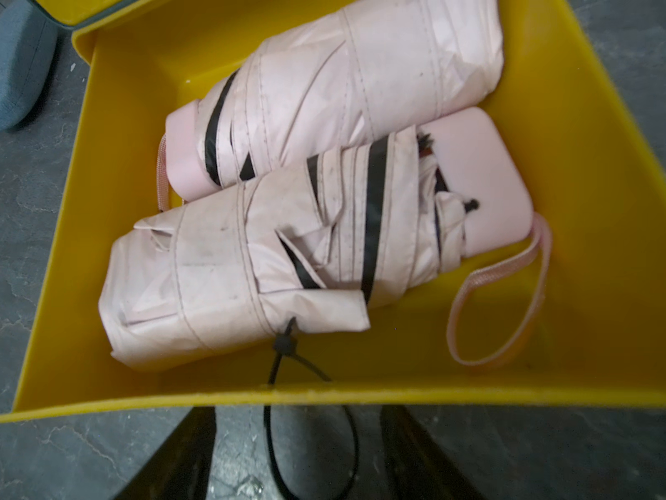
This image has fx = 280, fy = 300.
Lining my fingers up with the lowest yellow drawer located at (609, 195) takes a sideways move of 7.3 cm right.
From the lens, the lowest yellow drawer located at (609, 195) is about 7.1 cm away.
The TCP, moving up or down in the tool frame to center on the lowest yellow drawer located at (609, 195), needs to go 6.8 cm up.
